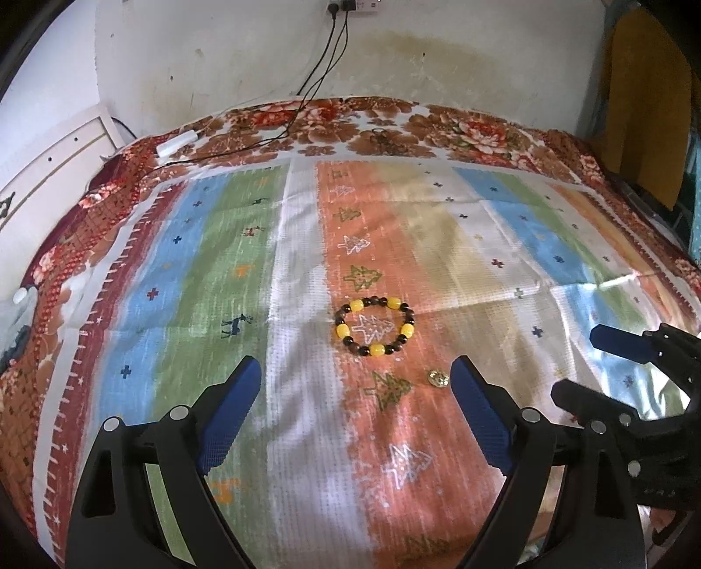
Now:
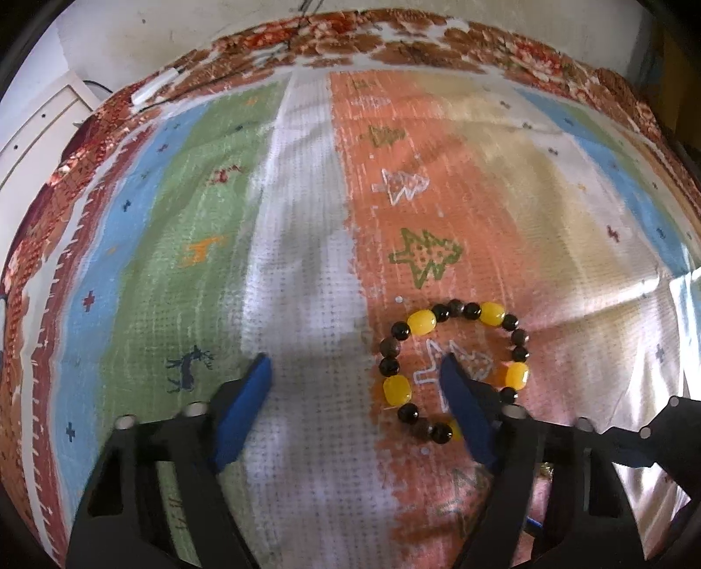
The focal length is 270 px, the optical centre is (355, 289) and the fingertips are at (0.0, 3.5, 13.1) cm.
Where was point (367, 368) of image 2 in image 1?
[330, 324]
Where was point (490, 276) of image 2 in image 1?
[395, 286]
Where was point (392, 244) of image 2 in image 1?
[345, 272]
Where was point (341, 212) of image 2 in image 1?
[320, 257]
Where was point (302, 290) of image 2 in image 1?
[299, 291]
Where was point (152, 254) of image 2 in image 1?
[209, 269]
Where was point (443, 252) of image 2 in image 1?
[371, 276]
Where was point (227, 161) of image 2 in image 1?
[252, 223]
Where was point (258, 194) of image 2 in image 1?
[274, 245]
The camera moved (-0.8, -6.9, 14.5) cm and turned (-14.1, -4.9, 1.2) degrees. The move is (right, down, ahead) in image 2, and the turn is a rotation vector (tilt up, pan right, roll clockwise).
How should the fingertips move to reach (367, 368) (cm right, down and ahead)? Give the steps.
Match in image 1: (330, 324)
Lens distortion: small
Corrected for the turn = (330, 324) rotated by (14.1, 4.9, -1.2) degrees = (353, 257)
Disparity in y = 257 − 368 = -111 px
Pixels from centre = 257 − 289 = -32 px
Depth = (focal length × move down − pixels from centre × move ahead) ÷ disparity = (270 × (-6.9) − (-32) × 14.5) ÷ (-111) = (-1863 − (-464)) ÷ (-111) = -1399 ÷ (-111) = 12.6 cm
Right of the camera = (x − centre x) × depth ÷ focal length = (367 − 355) × 12.6 ÷ 270 = 0.6 cm
Down from the camera = (y − centre y) × depth ÷ focal length = (368 − 289) × 12.6 ÷ 270 = 3.7 cm
Offset = (right, down, depth) − fingertips = (0.6, 3.7, 12.6) − (0.0, 3.5, 13.1) = (0.6, 0.2, -0.5) cm
Would the fingertips close on that exact spot? yes
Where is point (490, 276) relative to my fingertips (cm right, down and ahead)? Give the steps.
Match in image 1: (395, 286)
Lens distortion: too large to triangulate
Depth ≈ 14.3 cm
Right of the camera ≈ 7.9 cm
Down from the camera ≈ -0.7 cm
Offset = (right, down, depth) − fingertips = (7.9, -0.7, 14.3) − (0.0, 3.5, 13.1) = (7.9, -4.2, 1.2) cm
Would the fingertips close on that exact spot? no
